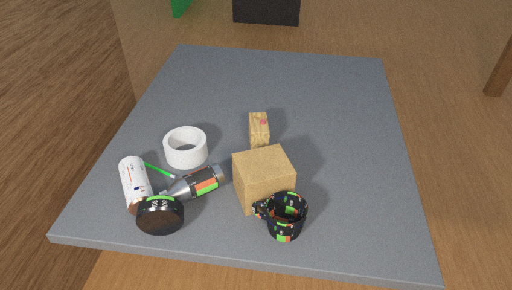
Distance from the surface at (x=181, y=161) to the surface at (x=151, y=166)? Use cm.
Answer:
7.4 cm
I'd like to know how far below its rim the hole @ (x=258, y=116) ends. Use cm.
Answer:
0.8 cm
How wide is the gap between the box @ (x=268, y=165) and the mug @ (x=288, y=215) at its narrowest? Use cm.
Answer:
0.7 cm
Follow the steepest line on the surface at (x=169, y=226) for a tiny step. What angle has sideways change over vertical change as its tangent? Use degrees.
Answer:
0 degrees
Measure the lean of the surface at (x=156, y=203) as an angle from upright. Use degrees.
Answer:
88 degrees
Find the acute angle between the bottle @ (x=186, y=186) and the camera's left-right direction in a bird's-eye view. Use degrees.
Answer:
33 degrees
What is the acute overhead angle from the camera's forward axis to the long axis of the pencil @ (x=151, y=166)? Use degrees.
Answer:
62 degrees
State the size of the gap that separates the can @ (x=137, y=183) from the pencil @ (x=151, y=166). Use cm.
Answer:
1.4 cm
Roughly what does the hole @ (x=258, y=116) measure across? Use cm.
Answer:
2.1 cm
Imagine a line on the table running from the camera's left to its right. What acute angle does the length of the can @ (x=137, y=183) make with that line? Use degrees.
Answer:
65 degrees
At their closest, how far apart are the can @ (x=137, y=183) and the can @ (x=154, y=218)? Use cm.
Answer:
1.7 cm
